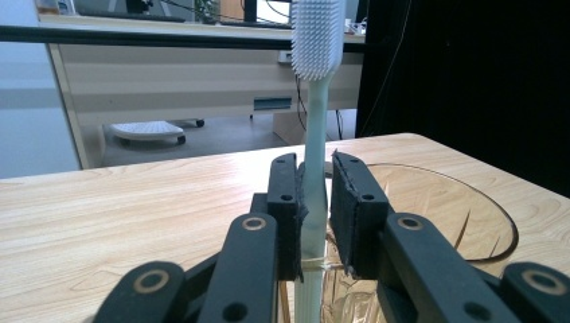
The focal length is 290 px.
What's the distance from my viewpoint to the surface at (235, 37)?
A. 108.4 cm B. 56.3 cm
A
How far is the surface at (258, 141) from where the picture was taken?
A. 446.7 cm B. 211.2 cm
B
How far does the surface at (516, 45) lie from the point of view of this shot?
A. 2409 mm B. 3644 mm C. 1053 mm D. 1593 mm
C
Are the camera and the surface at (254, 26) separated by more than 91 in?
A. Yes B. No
B
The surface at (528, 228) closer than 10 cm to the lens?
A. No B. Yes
A
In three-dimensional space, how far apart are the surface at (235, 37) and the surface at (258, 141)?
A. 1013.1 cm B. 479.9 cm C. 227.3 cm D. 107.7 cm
D
